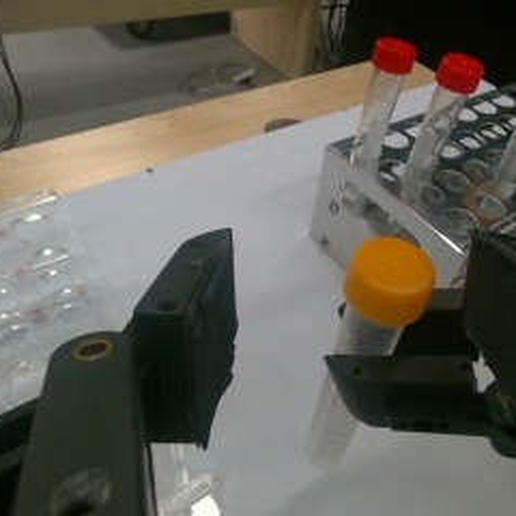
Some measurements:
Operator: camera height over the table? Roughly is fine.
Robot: 9 inches
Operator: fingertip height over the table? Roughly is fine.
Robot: 5 inches
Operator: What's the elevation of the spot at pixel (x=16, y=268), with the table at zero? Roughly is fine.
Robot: 3 inches
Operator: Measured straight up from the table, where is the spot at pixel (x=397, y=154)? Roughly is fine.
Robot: 3 inches
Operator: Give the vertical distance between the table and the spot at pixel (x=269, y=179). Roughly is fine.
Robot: 0 inches
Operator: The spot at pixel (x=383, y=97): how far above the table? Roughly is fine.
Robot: 4 inches
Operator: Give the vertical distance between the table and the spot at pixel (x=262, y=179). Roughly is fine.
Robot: 0 inches
